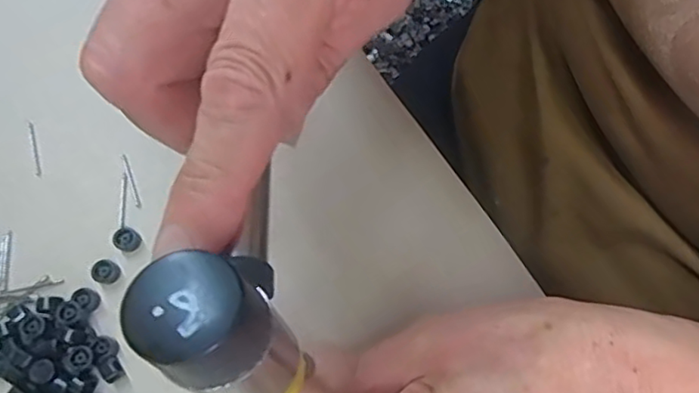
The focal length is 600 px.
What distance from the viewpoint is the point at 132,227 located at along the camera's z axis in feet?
0.849

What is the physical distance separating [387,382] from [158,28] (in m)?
0.123

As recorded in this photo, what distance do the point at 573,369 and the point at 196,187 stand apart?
0.379 feet

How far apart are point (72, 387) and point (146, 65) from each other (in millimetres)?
142

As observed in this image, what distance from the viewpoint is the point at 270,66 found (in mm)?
142

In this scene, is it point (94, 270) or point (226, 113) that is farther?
point (94, 270)

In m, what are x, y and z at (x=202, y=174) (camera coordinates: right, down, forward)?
(-0.031, -0.005, 0.142)

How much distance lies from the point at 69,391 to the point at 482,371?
15.5cm

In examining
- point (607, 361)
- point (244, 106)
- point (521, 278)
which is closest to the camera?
point (244, 106)

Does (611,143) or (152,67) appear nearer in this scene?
(152,67)

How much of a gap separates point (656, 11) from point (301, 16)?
0.111 metres

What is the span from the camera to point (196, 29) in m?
0.150

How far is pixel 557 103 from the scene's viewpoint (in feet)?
0.855

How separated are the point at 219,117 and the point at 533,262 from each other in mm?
184

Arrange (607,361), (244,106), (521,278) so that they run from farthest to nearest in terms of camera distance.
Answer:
(521,278) > (607,361) > (244,106)

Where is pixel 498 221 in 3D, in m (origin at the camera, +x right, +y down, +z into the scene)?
(0.075, 0.012, 0.288)

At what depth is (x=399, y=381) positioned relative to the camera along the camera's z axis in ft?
0.628

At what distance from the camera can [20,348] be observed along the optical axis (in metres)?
0.240

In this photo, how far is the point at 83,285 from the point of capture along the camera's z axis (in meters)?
0.252

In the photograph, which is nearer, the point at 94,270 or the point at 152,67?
the point at 152,67

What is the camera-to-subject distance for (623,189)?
0.801ft

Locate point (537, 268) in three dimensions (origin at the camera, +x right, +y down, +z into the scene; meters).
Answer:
(0.091, 0.035, 0.275)

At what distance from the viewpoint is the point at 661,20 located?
173mm
